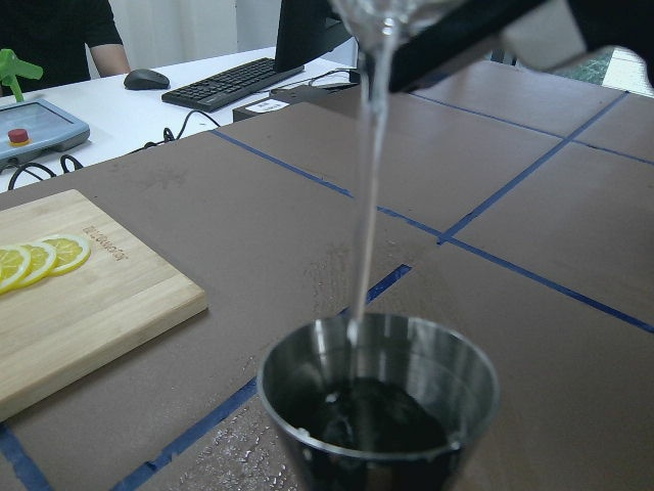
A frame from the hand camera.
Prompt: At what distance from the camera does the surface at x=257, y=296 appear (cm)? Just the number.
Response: 40.5

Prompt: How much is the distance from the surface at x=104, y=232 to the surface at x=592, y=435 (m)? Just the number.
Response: 0.425

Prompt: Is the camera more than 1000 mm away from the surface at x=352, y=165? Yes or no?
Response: no

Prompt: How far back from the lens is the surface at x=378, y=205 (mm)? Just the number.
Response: 546

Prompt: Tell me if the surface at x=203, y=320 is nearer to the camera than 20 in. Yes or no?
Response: yes

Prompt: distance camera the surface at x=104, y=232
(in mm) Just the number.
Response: 442

